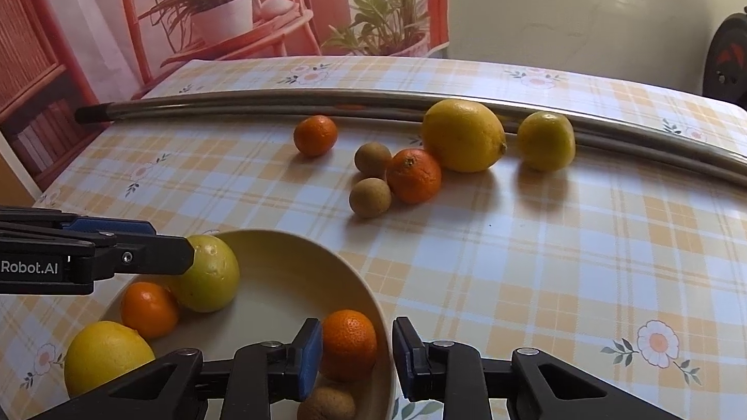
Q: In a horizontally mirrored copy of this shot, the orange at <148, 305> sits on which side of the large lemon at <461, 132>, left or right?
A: right
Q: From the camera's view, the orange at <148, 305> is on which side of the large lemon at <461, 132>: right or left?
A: left
